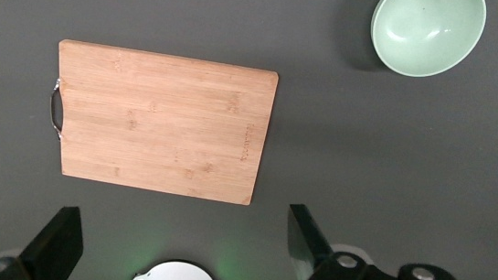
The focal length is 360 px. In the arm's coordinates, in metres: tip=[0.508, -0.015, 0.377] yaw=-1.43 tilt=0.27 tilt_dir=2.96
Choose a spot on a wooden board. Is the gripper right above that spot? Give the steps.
Wooden board: pixel (160, 123)
Where the gripper would land: (222, 49)
Gap right in the picture ≈ -0.099 m
Gap up in the picture ≈ -0.114 m
Picture right, in the arm's axes = (cos(yaw), sin(yaw)) = (cos(-1.43), sin(-1.43)) = (0.140, -0.990)
Picture up, in the arm's axes = (-sin(yaw), cos(yaw)) = (0.990, 0.140)
Move = gap right · picture right + gap up · picture up = -0.099 · (0.140, -0.990) + (-0.114) · (0.990, 0.140) = (-0.127, 0.082) m
Target = tip + move = (0.508, -0.015) + (-0.127, 0.082) = (0.381, 0.067) m
Distance to move = √((-0.127)² + 0.082²) = 0.151 m
Lined up (within 0.02 m)? 0.151 ≥ 0.02, so no
